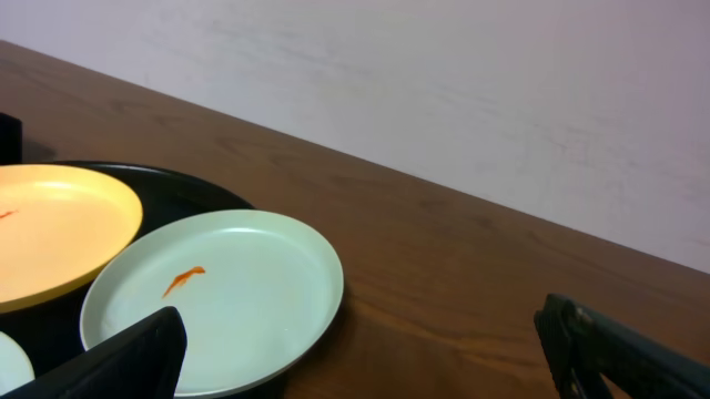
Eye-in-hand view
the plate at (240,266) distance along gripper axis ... 19.6 centimetres.
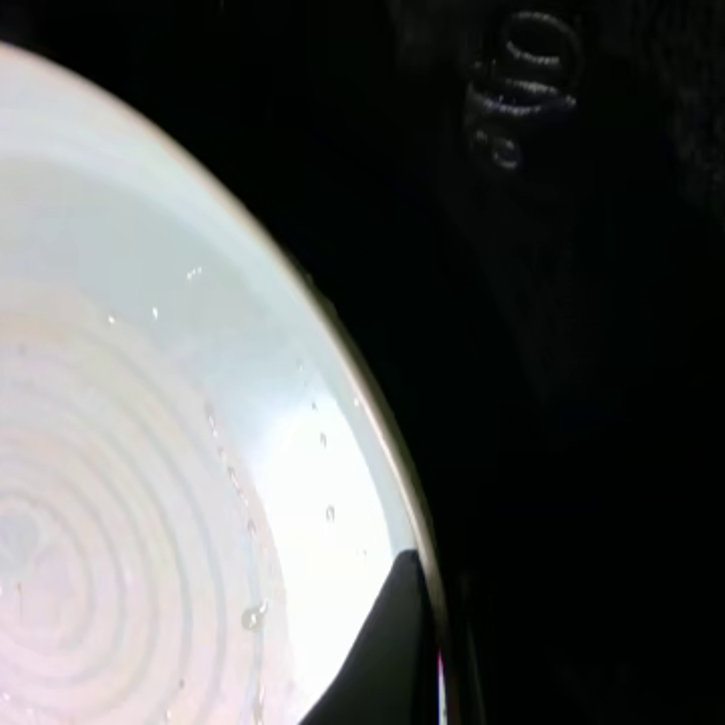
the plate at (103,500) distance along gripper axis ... 2.2 centimetres.
